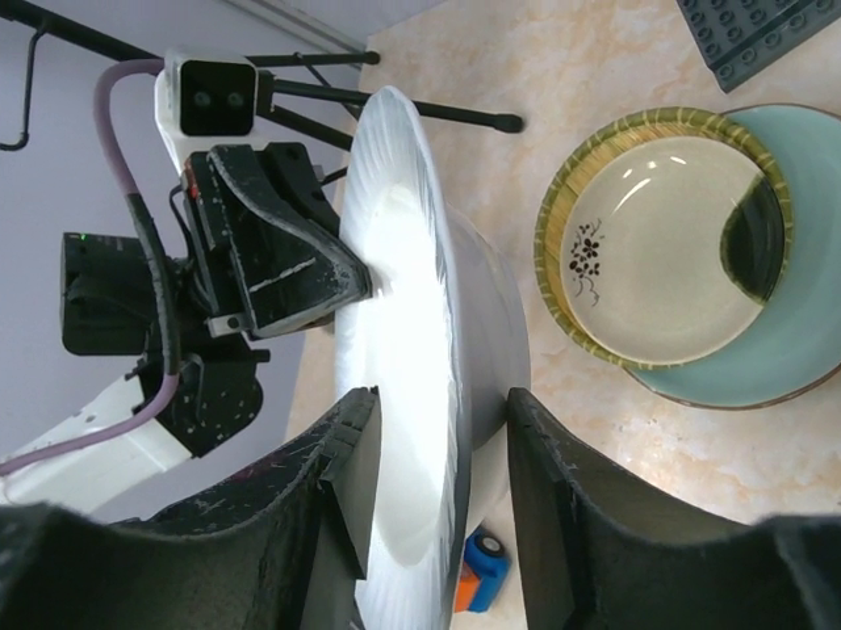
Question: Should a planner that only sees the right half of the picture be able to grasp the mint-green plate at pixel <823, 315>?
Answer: yes

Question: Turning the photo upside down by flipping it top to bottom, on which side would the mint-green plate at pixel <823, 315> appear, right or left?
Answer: right

